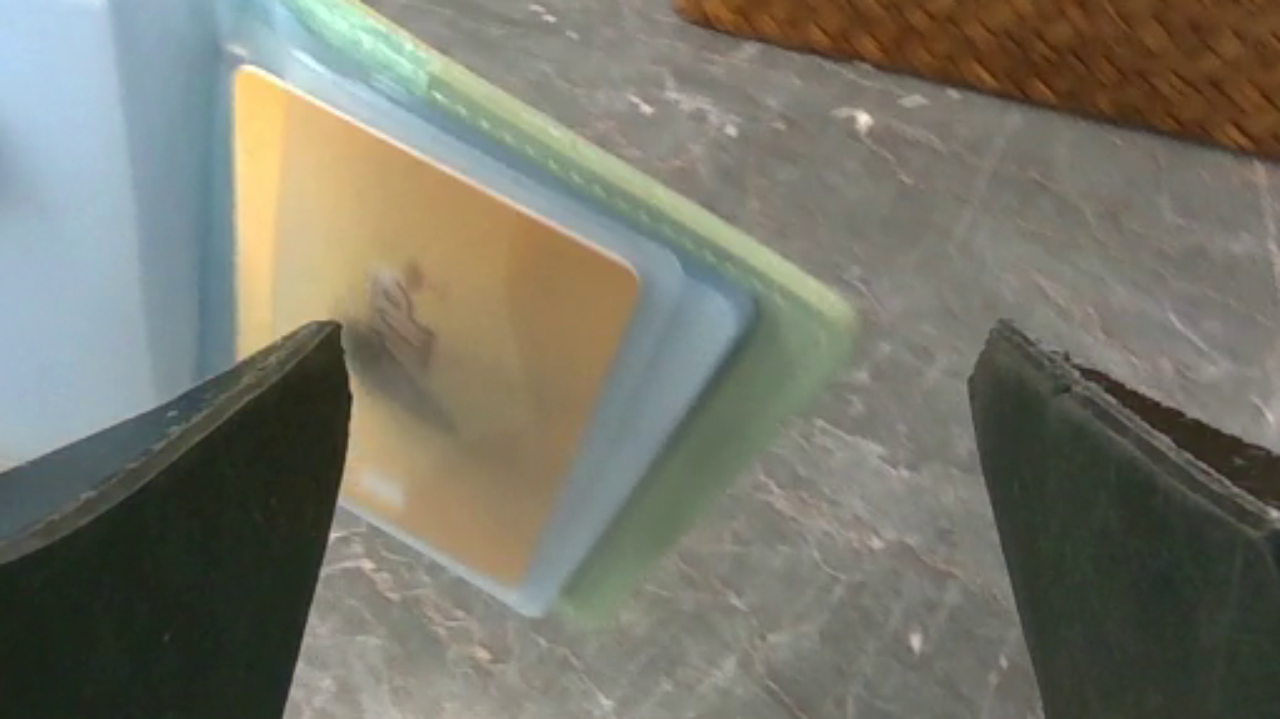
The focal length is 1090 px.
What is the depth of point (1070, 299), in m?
0.30
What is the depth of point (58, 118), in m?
0.13
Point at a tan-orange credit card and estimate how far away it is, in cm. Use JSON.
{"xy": [429, 316], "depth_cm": 13.7}
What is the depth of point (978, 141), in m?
0.34
